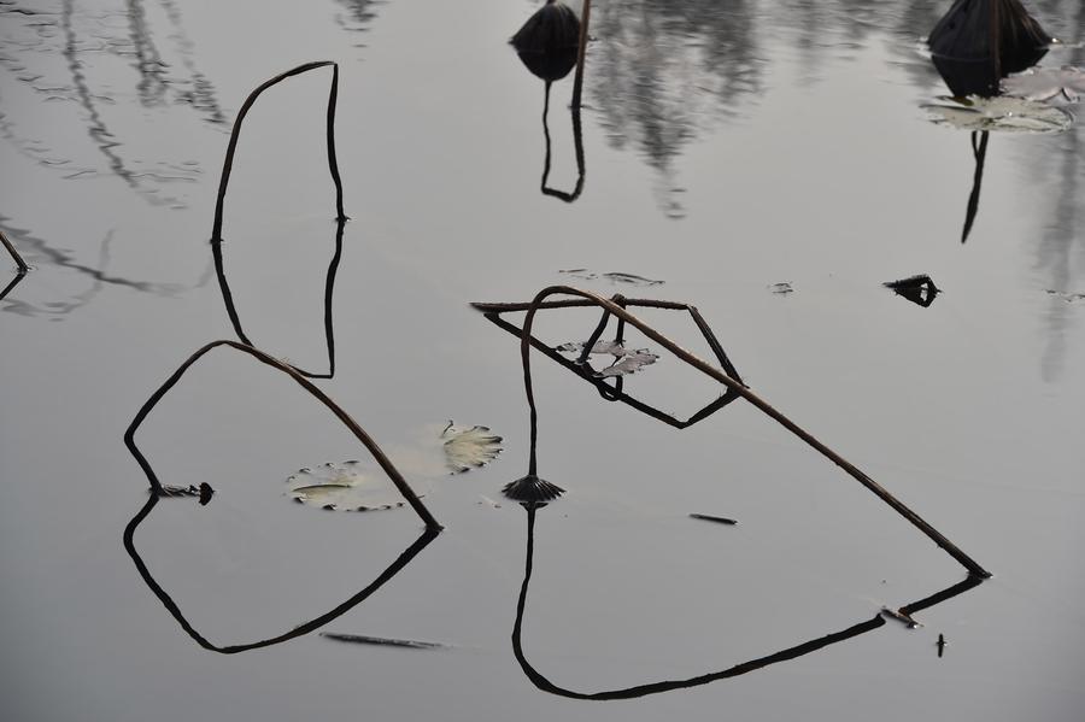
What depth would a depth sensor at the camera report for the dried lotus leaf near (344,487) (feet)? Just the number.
9.3
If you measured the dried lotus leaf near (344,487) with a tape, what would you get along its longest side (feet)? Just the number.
0.5
